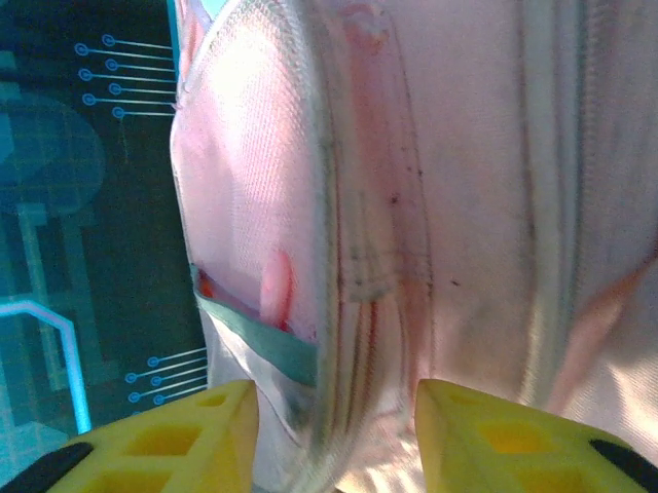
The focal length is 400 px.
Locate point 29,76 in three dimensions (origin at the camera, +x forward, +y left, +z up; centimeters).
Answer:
(58.5, 44.2, 25.6)

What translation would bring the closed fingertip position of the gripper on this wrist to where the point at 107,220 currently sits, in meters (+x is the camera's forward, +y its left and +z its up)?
(0.565, 0.369, 0.085)

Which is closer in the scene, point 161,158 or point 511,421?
point 511,421

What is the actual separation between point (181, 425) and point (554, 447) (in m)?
0.062

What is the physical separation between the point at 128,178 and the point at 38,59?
203mm

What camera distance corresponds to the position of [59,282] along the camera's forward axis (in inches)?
24.81

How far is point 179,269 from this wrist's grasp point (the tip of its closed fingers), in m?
0.696

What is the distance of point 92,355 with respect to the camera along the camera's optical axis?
2.183 feet

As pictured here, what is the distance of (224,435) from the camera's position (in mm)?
68

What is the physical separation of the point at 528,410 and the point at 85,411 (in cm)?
78.2

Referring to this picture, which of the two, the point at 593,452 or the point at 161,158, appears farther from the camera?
the point at 161,158

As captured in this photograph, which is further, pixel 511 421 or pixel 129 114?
pixel 129 114

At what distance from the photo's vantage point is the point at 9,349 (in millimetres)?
603

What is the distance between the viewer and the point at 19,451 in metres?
0.622

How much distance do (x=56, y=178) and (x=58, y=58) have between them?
0.180 metres

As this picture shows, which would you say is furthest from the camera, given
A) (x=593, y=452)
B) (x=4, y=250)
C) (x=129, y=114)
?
(x=129, y=114)

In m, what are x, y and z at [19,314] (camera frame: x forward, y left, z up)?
(0.605, 0.474, -0.098)

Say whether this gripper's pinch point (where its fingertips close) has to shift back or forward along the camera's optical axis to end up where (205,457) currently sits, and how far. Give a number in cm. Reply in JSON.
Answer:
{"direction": "back", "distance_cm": 3.3}

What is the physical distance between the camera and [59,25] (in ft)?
1.960

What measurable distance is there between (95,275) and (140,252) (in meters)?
0.079

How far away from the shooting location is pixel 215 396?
81 mm

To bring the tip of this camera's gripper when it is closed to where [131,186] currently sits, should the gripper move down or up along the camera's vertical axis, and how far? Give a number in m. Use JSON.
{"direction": "up", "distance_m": 0.143}

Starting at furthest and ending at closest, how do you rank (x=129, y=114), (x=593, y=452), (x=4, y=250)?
(x=129, y=114) → (x=4, y=250) → (x=593, y=452)

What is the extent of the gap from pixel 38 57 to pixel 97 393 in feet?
1.763

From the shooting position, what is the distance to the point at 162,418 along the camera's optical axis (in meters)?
0.074

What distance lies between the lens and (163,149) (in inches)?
27.38

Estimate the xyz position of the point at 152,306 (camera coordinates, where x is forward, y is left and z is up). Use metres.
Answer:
(0.712, 0.316, -0.100)
